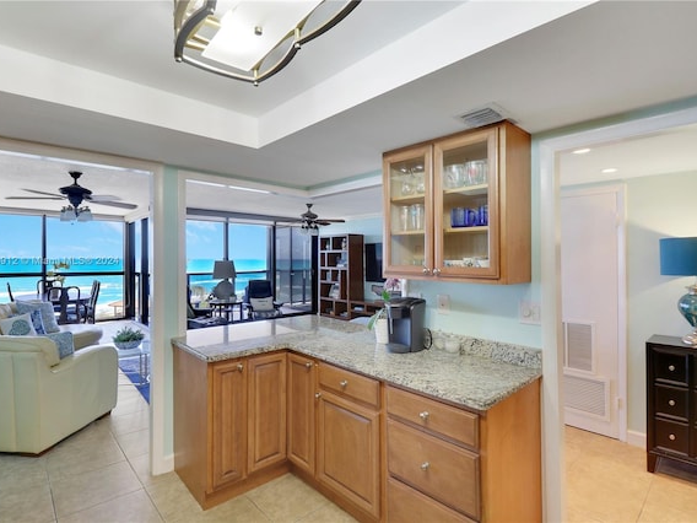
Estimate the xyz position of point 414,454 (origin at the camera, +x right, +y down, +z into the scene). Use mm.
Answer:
(311, 910, 1698)

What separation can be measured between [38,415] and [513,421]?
332 centimetres

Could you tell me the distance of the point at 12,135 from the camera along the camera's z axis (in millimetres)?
2031

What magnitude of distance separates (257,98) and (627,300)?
3.23 m

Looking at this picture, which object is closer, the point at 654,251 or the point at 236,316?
the point at 654,251

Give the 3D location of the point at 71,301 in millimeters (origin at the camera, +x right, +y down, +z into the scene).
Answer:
(-5458, 785, 7235)

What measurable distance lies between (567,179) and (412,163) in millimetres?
1723

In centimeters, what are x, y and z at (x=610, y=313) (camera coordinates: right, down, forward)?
(225, 45, 306)

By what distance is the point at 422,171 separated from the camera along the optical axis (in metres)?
2.16

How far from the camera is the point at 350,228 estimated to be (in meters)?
7.94

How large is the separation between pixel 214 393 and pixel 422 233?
62.1 inches

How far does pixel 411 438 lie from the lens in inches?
67.3

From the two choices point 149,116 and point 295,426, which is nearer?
point 149,116

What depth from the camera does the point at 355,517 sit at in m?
2.07

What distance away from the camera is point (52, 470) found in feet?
8.51

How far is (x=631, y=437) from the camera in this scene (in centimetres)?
295

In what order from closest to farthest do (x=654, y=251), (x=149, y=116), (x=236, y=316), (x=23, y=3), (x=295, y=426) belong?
(x=23, y=3)
(x=149, y=116)
(x=295, y=426)
(x=654, y=251)
(x=236, y=316)

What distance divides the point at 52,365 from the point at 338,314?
5207 mm

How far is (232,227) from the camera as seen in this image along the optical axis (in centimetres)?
795

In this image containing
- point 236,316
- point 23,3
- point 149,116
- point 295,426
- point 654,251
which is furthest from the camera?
point 236,316

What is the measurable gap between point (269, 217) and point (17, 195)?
416 centimetres

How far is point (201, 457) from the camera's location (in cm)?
222

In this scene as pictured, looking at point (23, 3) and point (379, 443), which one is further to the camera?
point (379, 443)
